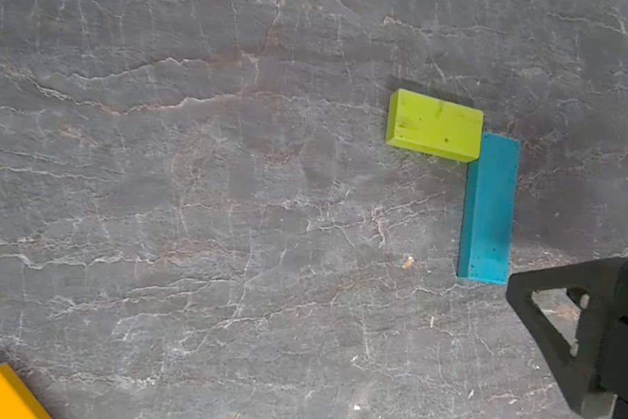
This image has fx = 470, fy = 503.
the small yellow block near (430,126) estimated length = 6.2 centimetres
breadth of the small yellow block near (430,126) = 3.3 centimetres
